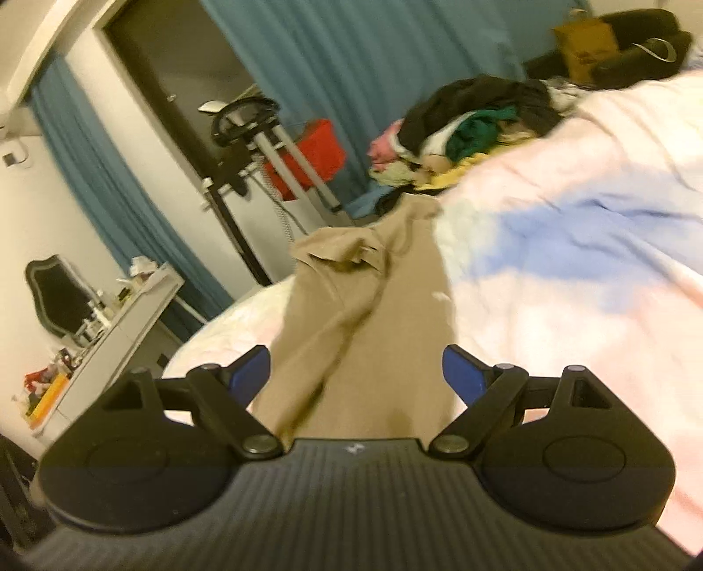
Taking depth into account, what's the distance between the spot at pixel (525, 288) and the spot at pixel (364, 129), in mm? Roughly is fine.
approximately 1269 millimeters

Estimate the camera's range to the spot at pixel (525, 288). [mm] Roughly is fine.
approximately 289 millimeters

As seen in the photo, which lies farther from the camera: the spot at pixel (347, 285) or the spot at pixel (452, 99)?
the spot at pixel (452, 99)

What distance separates the spot at pixel (146, 348) from the camera, in mm? Roughly is fine.
approximately 1634 millimeters

So how far is the spot at pixel (452, 99) from the spot at pixel (146, 348), in mm? Roughly is fine.
approximately 2015 millimeters

By how much does the camera's distance to the spot at pixel (260, 202) exceed its distance to the spot at pixel (284, 9), in mm? Roughly is fine.
approximately 527 millimeters

please estimate depth for the spot at pixel (364, 129)
[mm] Roughly is fine.
approximately 1371 millimeters

